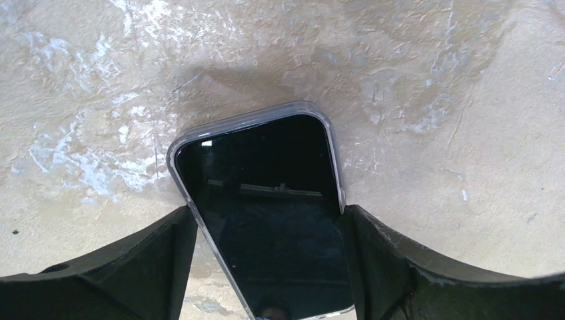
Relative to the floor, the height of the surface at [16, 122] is 0.0 centimetres.
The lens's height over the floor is 12.5 centimetres.
